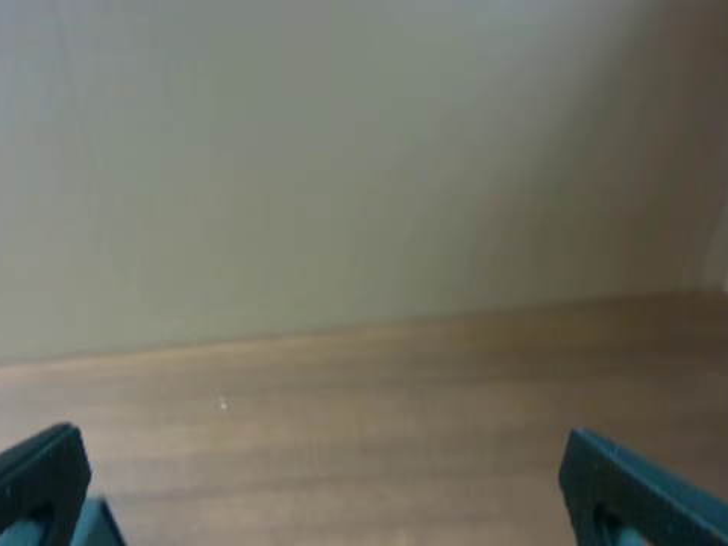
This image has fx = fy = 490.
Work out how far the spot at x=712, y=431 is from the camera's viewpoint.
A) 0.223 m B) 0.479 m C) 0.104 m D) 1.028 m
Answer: B) 0.479 m
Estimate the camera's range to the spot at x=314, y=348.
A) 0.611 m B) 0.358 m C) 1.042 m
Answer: A) 0.611 m
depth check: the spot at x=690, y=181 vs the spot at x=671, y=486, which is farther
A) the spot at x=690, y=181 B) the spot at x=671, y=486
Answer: A) the spot at x=690, y=181
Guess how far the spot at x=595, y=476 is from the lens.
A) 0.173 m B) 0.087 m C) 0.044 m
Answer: B) 0.087 m
